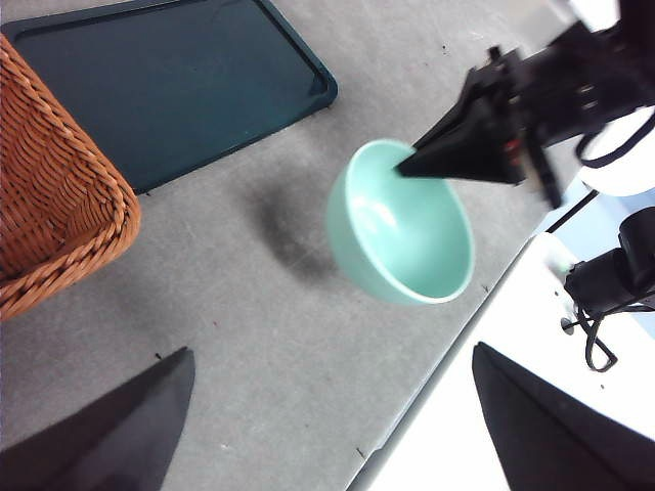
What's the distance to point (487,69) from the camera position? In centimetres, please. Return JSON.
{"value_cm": 32.5}
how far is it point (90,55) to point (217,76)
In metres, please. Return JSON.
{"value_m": 0.103}
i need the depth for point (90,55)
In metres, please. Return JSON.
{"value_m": 0.375}
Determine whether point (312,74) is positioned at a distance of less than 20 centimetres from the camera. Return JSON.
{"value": false}
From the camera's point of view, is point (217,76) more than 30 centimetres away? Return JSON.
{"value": true}
